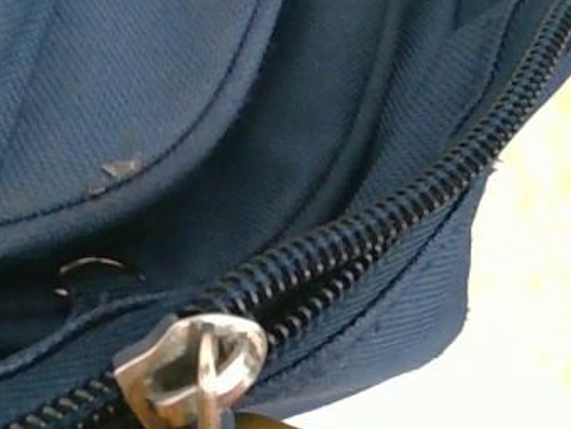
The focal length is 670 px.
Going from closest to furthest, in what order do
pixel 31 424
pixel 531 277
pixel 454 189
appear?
pixel 31 424 < pixel 454 189 < pixel 531 277

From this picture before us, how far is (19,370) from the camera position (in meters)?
0.083

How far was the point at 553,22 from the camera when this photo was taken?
13.3cm

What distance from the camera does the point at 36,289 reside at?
0.124 metres

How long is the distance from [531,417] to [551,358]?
0.95 inches

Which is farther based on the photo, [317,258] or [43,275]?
[43,275]

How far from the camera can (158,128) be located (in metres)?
0.124

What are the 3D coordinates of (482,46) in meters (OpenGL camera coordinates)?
(0.039, 0.033, -0.137)

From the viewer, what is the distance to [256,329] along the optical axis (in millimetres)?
81

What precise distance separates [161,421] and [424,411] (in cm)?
16.1

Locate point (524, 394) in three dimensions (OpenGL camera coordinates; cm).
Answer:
(8.4, -6.3, -24.6)

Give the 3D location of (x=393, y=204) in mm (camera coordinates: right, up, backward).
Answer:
(16, 2, -100)

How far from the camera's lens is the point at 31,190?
111 mm

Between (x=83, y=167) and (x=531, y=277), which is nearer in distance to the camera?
(x=83, y=167)

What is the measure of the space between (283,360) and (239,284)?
17 mm

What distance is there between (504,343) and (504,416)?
25 mm

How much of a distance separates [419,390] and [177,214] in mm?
119

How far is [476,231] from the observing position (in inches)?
9.87

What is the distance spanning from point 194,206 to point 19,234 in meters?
0.044

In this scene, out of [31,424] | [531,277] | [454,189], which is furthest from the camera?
[531,277]

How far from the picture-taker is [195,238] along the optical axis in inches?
5.66

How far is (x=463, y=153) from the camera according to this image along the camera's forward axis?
0.361ft
